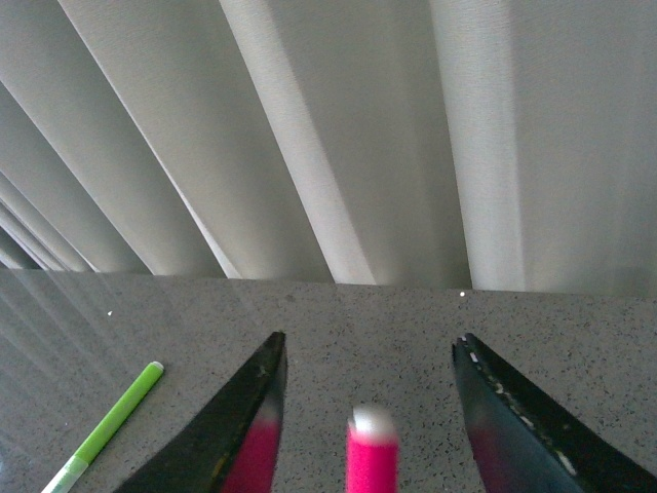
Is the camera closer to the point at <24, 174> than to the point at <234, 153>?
No
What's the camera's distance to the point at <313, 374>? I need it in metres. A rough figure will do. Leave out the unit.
0.36
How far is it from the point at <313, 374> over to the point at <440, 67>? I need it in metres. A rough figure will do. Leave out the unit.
0.26
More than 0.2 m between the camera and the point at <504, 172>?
Yes
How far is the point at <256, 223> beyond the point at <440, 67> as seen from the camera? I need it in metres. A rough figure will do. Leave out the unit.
0.20
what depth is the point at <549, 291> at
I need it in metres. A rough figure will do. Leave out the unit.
0.35
